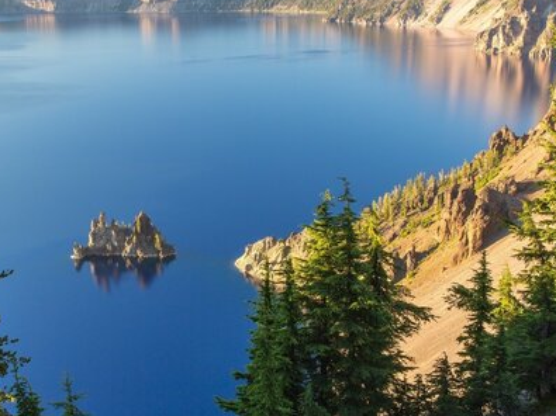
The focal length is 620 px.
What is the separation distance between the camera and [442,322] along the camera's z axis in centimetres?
6971

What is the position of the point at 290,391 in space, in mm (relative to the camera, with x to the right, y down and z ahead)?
(415, 6111, 20747)

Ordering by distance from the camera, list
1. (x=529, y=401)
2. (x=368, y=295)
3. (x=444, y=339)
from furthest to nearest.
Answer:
(x=444, y=339) > (x=529, y=401) > (x=368, y=295)

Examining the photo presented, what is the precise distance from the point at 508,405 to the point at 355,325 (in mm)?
6648

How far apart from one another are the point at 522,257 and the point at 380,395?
10696 mm

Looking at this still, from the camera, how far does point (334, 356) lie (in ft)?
71.9

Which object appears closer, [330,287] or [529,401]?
[330,287]

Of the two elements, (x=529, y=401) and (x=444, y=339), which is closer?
(x=529, y=401)

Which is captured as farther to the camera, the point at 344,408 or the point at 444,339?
the point at 444,339

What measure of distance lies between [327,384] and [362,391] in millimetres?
1314

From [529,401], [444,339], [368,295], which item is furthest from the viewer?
[444,339]

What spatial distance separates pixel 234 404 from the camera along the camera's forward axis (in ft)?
68.1

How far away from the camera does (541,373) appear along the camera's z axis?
23739mm

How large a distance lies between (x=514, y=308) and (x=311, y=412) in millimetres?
16943

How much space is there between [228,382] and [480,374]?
52755 mm

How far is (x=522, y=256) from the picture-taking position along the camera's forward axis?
2712 centimetres

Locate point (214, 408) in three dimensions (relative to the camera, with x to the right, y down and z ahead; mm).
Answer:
(-6978, 22050, 68195)

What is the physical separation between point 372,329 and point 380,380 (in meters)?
1.88

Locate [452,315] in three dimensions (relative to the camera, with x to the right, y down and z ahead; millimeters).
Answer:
(19357, 11972, 70145)

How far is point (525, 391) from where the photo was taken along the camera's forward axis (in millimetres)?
26182

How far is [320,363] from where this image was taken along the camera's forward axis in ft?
73.8

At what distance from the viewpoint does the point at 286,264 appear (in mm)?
20685

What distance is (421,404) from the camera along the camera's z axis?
81.8ft
